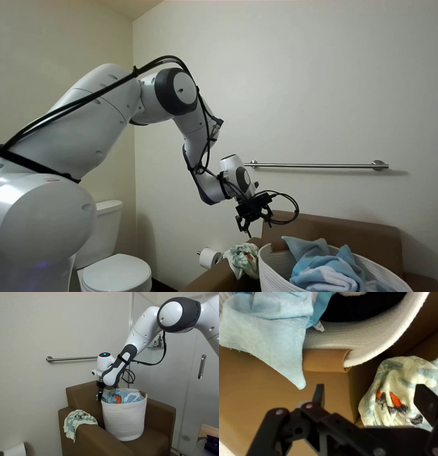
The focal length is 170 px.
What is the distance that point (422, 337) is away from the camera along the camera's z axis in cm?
47.4

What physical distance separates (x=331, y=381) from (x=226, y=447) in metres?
0.270

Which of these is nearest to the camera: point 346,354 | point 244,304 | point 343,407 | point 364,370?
point 346,354

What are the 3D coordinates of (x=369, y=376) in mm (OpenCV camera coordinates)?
(116, 6, 467)

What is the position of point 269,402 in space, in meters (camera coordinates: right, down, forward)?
(-0.109, 0.054, 0.319)

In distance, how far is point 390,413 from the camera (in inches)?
12.78

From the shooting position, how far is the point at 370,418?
13.49 inches

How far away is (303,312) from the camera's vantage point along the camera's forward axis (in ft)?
0.897

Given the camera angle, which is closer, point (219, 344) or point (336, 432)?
point (336, 432)

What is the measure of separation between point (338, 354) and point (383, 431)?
14.5cm

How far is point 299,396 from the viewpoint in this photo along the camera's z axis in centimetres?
34.1

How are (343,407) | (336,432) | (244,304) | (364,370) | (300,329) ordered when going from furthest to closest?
(364,370) → (343,407) → (244,304) → (300,329) → (336,432)

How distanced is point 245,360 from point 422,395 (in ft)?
0.971

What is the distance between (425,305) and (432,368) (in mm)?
256

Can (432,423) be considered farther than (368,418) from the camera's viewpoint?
No

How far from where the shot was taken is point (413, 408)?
29.4 centimetres

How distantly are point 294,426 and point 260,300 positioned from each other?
0.773 ft

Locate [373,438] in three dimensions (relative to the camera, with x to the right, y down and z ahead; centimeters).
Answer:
(2.1, 3.0, 7.5)

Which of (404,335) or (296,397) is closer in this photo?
(296,397)

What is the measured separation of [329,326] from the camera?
368 mm

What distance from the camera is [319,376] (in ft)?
1.217

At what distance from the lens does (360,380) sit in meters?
0.437

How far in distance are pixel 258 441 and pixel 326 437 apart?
3.5cm
